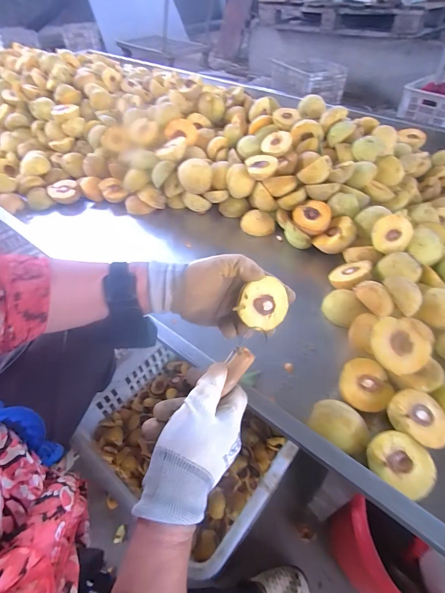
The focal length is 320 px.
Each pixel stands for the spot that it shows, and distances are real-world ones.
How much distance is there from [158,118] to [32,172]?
1.096 feet

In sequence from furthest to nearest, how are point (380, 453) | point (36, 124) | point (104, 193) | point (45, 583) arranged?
1. point (36, 124)
2. point (104, 193)
3. point (380, 453)
4. point (45, 583)

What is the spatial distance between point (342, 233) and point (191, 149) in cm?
39.2

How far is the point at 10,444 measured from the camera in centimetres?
26.0

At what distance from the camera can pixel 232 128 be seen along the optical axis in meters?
0.75

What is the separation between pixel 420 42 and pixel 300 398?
262.0cm

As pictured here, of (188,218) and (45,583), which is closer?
(45,583)

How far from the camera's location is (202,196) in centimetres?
70.5

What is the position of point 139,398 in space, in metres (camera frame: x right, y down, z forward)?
(-0.179, 0.221, 0.685)

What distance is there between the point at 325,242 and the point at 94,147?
0.65 metres

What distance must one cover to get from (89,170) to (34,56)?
0.61 metres

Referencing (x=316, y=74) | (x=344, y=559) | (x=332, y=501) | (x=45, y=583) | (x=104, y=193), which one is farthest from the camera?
(x=316, y=74)

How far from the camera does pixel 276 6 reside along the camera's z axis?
2.08 m

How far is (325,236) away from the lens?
0.61m

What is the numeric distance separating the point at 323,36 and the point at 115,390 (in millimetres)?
2566

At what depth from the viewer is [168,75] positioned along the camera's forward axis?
101.0cm

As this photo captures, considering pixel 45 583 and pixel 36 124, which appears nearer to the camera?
pixel 45 583

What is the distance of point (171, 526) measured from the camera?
242mm

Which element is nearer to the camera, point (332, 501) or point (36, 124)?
point (332, 501)

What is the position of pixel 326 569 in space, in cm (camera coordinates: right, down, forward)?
(19.9, 52.0, 60.2)

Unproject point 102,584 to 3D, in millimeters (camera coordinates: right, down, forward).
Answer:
(-92, 220, 242)

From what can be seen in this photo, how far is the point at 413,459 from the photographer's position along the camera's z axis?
353 mm

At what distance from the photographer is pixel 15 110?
943mm
